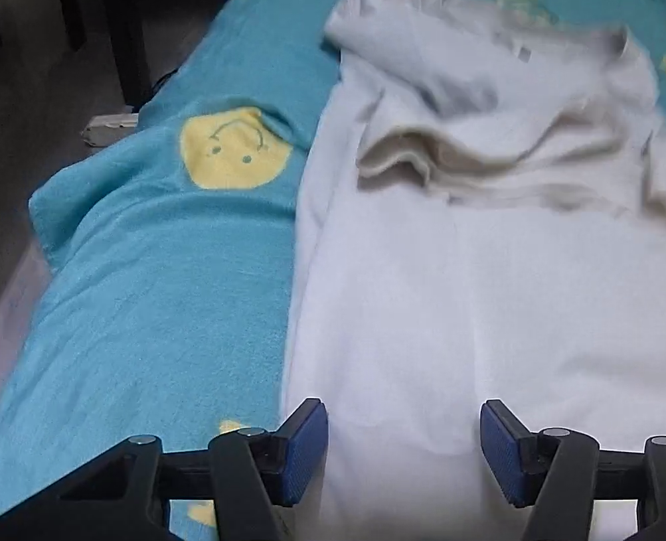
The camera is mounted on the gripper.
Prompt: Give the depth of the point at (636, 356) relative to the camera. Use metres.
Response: 0.201 metres

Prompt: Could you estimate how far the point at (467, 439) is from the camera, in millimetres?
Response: 174 millimetres

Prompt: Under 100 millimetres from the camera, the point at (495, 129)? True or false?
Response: false

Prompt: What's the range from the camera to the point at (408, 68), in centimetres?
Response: 29.7 centimetres

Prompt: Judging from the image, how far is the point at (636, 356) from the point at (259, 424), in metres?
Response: 0.176 metres

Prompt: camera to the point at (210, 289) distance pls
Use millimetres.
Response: 236 millimetres

